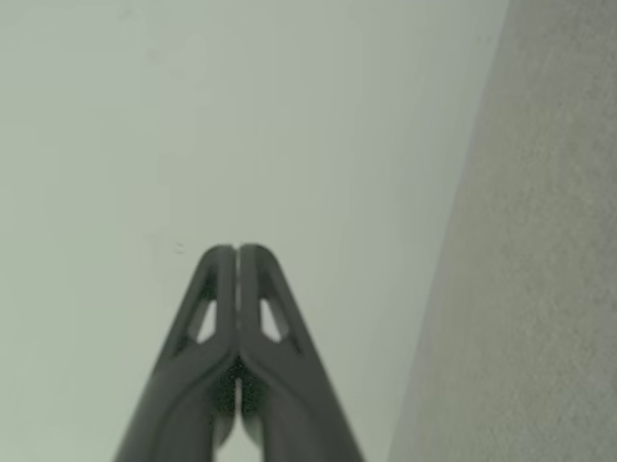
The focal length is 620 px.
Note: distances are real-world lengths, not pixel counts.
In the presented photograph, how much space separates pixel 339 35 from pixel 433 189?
0.710ft

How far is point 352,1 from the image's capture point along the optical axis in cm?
58.7

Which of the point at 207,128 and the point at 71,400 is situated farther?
the point at 71,400

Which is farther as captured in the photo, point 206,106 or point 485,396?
point 206,106

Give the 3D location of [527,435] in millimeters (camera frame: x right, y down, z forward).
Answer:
(104, 98, 304)

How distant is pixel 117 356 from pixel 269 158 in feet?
1.26

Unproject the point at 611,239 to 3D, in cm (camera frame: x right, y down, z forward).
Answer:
(11.2, 0.3, 24.1)

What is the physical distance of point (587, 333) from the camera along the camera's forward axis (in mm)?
255

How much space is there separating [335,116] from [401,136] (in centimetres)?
7.7

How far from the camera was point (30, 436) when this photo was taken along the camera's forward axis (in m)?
0.93

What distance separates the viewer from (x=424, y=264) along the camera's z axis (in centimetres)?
77.7

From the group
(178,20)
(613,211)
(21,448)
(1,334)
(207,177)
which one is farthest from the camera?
(21,448)

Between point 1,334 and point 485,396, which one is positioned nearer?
point 485,396

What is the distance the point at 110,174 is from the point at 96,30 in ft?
0.55

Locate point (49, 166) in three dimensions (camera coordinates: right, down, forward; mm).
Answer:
(-295, -75, 663)

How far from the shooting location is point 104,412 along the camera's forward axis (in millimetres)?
914

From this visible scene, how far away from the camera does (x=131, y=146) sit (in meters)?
0.66

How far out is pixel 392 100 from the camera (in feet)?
2.13

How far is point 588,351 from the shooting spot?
0.25m

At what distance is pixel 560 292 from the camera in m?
0.28

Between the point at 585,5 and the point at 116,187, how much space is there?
54.3 centimetres

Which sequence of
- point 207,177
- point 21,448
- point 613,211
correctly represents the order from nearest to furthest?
point 613,211
point 207,177
point 21,448

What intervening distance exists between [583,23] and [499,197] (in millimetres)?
106
